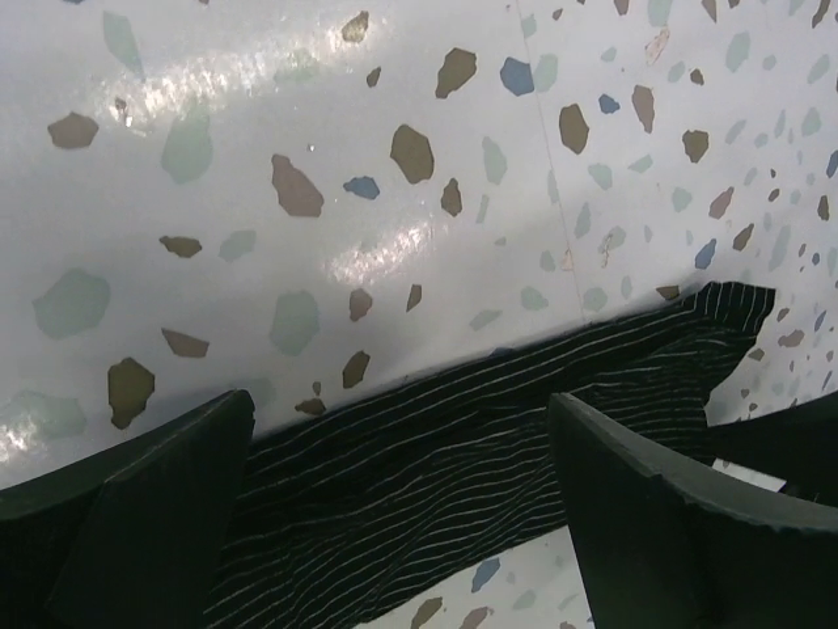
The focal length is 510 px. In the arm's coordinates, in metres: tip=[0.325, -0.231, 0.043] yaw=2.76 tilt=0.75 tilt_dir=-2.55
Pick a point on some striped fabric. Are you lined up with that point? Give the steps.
Striped fabric: at (373, 498)
Spot straight below the gripper: (358, 369)
Offset right in the image ≈ 0.003 m
Offset up in the image ≈ -0.050 m
Image right, in the arm's axes = (cos(yaw), sin(yaw)) = (cos(2.76), sin(2.76)) = (-0.928, 0.372)
Image up, in the arm's axes = (-sin(yaw), cos(yaw)) = (-0.372, -0.928)
Move = offset right × image right + offset up × image up = 0.003 × (-0.928, 0.372) + (-0.050) × (-0.372, -0.928) = (0.016, 0.048) m
Goal = tip + move = (0.325, -0.231) + (0.016, 0.048) = (0.341, -0.183) m
Length of the move = √(0.016² + 0.048²) = 0.051 m
Lined up (within 0.02 m)? 0.051 ≥ 0.02, so no
